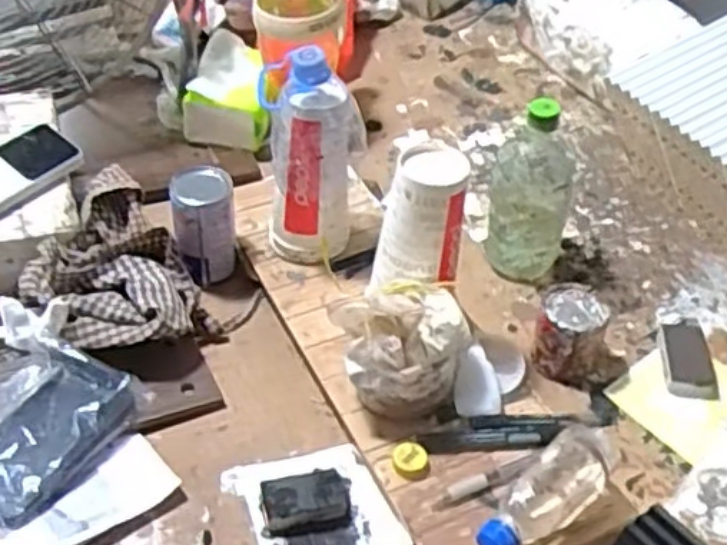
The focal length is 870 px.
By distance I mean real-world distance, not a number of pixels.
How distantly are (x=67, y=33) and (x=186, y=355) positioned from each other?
2.530ft

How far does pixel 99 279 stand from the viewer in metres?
0.861

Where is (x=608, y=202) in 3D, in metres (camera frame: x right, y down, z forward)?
(0.308, -0.088, 1.118)

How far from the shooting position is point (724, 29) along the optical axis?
119.1 cm

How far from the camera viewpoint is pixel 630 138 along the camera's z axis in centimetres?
115.2

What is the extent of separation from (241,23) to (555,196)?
62.4 centimetres

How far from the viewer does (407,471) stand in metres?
0.765

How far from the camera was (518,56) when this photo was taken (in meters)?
1.355

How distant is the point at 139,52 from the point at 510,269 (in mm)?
662

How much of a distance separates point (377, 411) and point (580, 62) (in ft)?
2.204

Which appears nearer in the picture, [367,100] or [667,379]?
[667,379]

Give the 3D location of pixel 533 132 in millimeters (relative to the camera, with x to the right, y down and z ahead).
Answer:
(173, -144, 911)

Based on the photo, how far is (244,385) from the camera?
0.879 meters

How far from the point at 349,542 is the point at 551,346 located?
28.2 cm

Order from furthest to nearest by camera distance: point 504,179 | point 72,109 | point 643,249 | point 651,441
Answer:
point 72,109 → point 643,249 → point 504,179 → point 651,441

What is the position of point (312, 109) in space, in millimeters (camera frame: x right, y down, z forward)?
(-51, -162, 869)

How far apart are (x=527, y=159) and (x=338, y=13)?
13.07 inches

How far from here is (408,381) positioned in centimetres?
76.3

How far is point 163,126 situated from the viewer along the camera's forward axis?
1.211 metres

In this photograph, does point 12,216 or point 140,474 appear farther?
point 12,216

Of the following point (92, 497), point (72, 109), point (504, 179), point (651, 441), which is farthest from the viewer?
point (72, 109)

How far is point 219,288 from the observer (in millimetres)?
1013

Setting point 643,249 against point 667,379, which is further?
point 643,249
